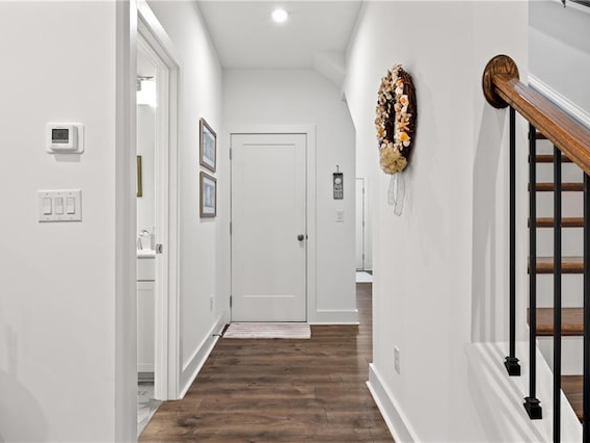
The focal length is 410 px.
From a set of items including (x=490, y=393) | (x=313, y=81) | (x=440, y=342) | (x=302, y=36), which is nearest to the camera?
(x=490, y=393)

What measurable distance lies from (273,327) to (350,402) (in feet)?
6.20

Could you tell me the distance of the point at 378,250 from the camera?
2.72m

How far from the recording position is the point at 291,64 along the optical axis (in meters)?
4.37

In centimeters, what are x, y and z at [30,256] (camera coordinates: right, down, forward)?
(-105, 14, 163)

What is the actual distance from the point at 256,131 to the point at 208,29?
1206 millimetres

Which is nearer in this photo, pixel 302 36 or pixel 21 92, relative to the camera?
pixel 21 92

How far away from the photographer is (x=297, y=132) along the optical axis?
4.53 metres

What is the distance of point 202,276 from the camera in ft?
11.1

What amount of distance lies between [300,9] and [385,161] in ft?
6.17

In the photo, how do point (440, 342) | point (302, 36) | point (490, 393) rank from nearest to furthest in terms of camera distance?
point (490, 393)
point (440, 342)
point (302, 36)

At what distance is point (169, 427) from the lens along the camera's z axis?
226cm

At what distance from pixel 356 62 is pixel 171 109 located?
167 cm

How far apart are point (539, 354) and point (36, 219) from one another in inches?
72.4

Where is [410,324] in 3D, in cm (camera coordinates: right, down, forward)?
(56, 50, 198)

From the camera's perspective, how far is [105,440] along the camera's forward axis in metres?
1.63

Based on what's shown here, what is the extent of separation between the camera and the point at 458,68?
1.45 metres

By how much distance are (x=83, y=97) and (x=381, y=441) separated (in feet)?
6.97

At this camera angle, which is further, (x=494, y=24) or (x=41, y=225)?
(x=41, y=225)

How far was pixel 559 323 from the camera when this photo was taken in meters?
1.00

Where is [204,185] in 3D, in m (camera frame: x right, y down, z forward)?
(-0.76, -0.30, 3.45)

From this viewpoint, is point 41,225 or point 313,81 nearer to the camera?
point 41,225

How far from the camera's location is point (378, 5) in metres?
2.66
